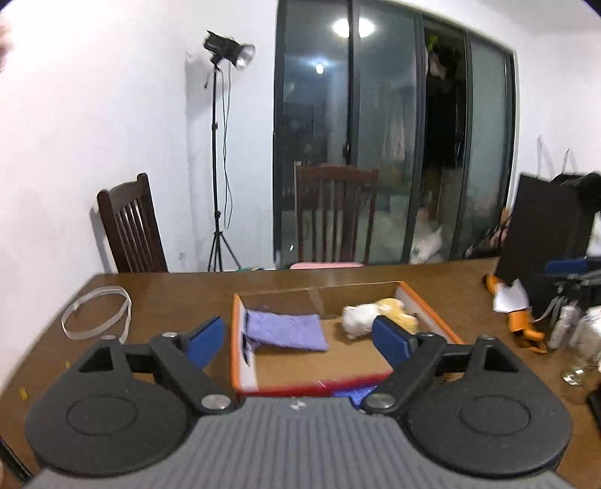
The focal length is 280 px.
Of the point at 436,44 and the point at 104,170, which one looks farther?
the point at 436,44

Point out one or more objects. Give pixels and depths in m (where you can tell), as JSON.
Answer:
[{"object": "yellow plush", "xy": [398, 314]}, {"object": "white plush", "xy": [359, 320], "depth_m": 0.469}, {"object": "white band", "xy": [98, 312]}, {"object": "folded purple cloth", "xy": [287, 331], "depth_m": 0.460}, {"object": "orange-edged cardboard box", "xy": [240, 339], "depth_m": 0.396}]

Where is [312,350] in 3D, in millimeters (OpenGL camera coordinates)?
(22, -165, -454)

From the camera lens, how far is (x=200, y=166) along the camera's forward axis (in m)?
1.774

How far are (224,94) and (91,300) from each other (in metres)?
1.565

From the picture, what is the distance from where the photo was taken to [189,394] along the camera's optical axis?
61 millimetres

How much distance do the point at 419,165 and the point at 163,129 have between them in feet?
6.173

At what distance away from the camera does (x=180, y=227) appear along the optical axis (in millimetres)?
1623

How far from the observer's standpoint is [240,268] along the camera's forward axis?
2.089 m

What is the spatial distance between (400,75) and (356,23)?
54.5 cm

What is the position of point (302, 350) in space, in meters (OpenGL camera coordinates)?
(0.005, -0.165, -0.453)

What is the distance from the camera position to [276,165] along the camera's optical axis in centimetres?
194.3

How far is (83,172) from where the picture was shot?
0.597 meters

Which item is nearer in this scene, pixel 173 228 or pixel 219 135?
pixel 173 228

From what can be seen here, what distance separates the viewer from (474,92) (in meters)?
1.836

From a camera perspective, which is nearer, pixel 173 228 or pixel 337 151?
pixel 173 228

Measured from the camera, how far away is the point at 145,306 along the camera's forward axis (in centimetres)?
54.9

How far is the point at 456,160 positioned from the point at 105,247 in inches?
104.72
